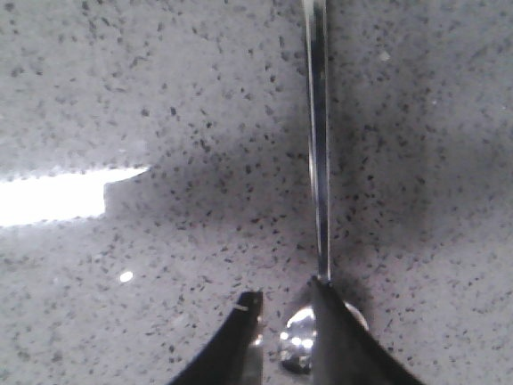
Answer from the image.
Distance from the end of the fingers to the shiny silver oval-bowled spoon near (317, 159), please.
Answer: 2.5 inches
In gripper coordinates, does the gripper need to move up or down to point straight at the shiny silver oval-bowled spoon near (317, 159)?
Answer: up
